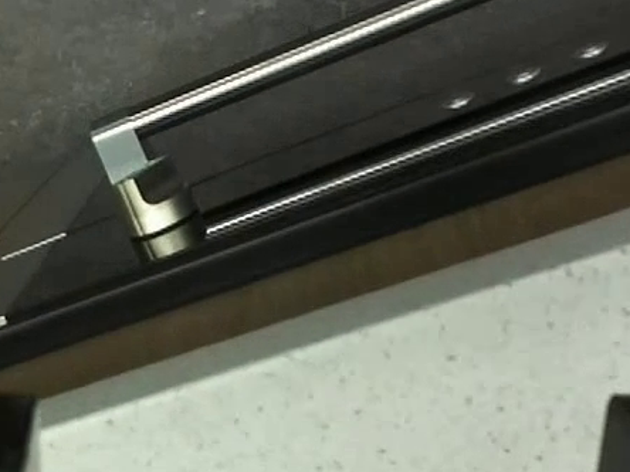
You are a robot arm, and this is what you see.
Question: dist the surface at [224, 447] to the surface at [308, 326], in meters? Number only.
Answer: 0.046

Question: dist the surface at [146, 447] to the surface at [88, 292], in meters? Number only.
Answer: 0.153

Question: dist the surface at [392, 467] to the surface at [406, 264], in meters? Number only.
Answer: 0.101

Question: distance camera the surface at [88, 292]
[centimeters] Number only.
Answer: 46.6

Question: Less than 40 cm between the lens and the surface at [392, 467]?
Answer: Yes

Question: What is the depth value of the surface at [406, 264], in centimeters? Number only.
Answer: 40.9

